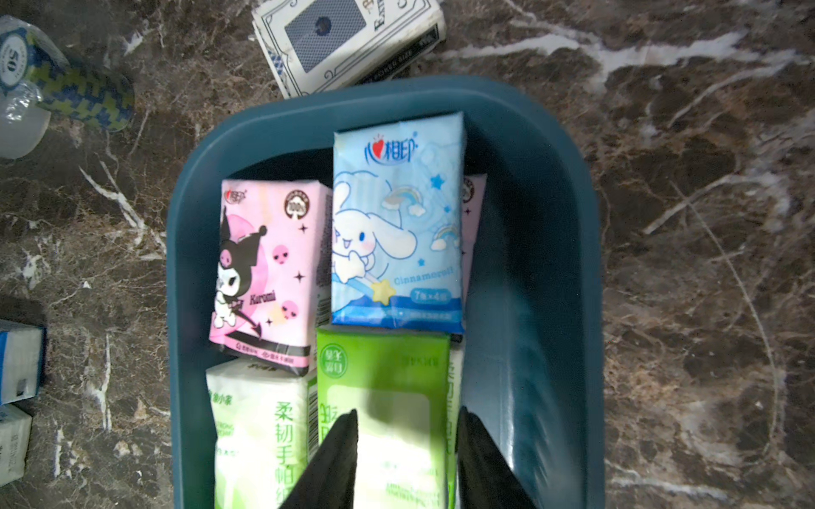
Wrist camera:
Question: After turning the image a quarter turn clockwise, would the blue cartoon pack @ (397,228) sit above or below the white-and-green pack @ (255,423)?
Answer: below

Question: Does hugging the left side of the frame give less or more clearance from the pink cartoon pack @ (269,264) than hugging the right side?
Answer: less

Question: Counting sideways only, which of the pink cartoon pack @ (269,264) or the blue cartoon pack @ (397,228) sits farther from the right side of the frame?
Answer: the pink cartoon pack

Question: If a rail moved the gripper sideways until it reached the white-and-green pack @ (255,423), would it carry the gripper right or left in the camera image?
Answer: left

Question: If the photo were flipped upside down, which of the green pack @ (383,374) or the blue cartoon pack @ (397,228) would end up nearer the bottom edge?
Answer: the blue cartoon pack

